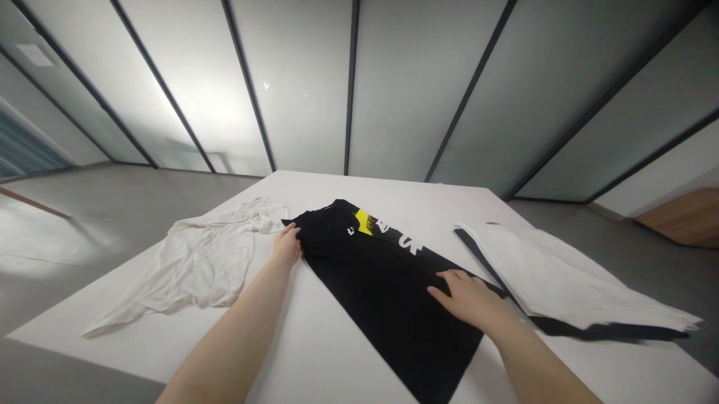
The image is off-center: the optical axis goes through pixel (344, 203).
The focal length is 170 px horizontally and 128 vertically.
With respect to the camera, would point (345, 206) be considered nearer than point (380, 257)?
No

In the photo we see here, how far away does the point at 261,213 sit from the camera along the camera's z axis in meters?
0.654

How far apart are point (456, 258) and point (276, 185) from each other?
2.801 feet

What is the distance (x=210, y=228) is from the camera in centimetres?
58.4

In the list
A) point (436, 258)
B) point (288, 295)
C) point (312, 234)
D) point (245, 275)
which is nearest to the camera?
point (288, 295)

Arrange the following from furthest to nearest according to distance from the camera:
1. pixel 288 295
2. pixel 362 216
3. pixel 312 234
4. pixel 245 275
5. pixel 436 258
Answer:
pixel 362 216
pixel 312 234
pixel 436 258
pixel 245 275
pixel 288 295

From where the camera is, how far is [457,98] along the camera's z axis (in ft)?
4.968

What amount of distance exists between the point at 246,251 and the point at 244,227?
0.118 metres

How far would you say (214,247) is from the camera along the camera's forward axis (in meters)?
0.513

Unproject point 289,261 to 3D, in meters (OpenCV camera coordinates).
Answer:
(-0.135, 0.189, 0.429)

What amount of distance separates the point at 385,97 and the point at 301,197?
1586 mm

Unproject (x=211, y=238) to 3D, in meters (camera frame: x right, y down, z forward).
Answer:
(-0.412, 0.147, 0.543)

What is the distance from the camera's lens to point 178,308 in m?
0.365

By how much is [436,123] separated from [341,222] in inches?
70.82

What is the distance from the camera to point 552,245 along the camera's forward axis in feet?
1.697

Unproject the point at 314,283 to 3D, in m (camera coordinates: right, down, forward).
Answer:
(-0.072, 0.255, 0.418)

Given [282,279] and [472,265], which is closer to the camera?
[282,279]

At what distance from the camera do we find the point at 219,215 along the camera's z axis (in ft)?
1.989

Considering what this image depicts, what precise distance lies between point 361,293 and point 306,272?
0.148 metres

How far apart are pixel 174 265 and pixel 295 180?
667 millimetres

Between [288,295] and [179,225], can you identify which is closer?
[288,295]

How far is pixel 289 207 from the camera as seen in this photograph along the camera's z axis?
0.724m

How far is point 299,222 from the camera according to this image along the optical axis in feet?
2.065
